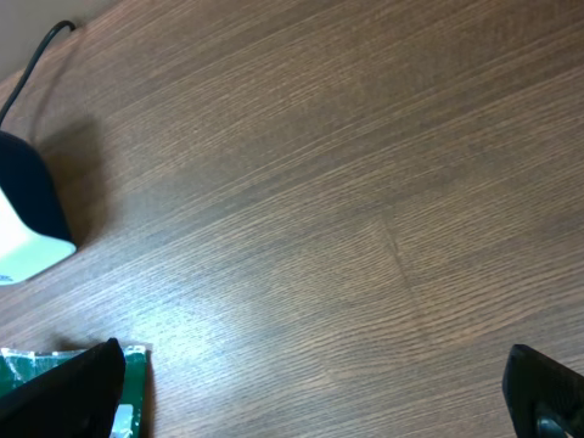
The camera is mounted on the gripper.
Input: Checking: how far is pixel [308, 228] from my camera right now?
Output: 11.7 inches
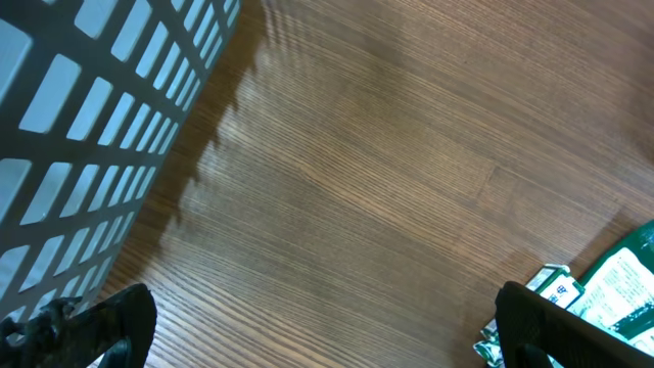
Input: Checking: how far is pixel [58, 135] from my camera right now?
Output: 4.8 inches
